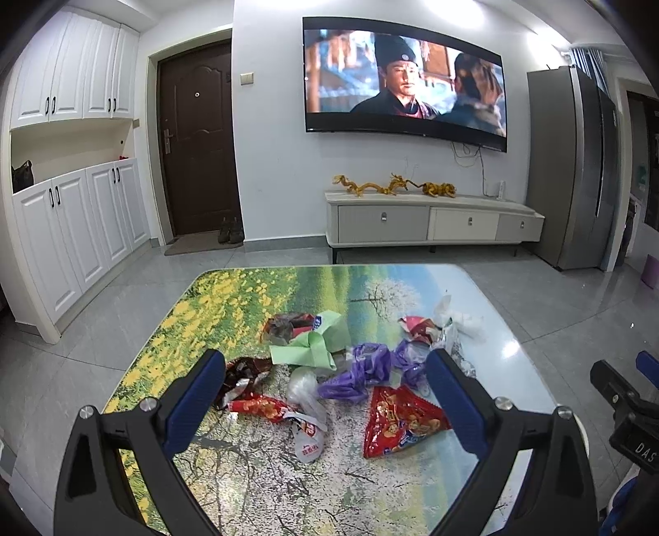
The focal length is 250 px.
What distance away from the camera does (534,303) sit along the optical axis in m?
1.084

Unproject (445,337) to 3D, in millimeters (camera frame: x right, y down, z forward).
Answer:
(134, 67, 257)

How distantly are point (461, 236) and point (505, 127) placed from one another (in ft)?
3.378

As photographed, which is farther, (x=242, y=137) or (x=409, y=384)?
(x=242, y=137)

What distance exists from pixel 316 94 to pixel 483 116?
3.995ft

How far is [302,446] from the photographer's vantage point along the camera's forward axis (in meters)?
0.193

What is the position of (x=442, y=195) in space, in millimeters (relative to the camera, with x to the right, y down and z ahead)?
(792, -560, 1539)

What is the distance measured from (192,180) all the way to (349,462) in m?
2.577

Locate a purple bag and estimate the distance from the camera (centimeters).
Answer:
(358, 371), 25.4 centimeters

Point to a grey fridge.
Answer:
(572,164)

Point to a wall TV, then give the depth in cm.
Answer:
(404, 83), 122.5 cm

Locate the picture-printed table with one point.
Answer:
[214,313]

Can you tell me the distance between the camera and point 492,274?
140.1 centimetres

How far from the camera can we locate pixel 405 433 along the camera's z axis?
0.178 m

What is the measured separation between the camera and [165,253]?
6.365 feet

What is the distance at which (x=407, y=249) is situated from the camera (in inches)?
69.19

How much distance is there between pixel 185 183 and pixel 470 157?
100.04 inches

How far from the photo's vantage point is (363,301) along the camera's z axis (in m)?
0.417

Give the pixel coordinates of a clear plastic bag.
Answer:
(307,391)

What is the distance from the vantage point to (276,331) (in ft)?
1.015

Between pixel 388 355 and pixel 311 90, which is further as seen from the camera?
pixel 311 90

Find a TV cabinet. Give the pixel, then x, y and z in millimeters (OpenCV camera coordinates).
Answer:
[433,222], at (678, -348, 1483)
